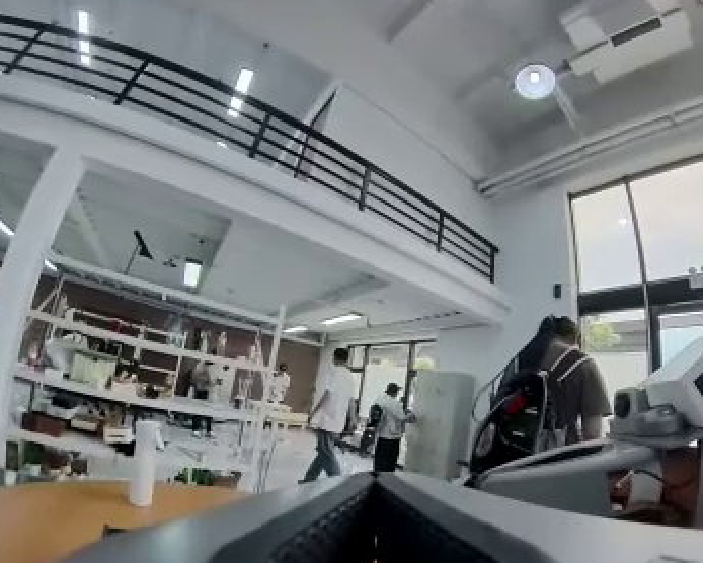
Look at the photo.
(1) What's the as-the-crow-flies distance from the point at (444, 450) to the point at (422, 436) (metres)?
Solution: 0.46
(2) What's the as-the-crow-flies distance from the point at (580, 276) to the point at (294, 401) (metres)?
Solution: 5.60
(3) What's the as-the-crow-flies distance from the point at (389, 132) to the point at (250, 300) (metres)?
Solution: 3.74
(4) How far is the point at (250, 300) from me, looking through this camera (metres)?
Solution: 5.64
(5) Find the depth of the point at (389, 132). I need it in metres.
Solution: 4.08
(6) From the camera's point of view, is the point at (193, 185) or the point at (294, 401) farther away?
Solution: point at (294, 401)
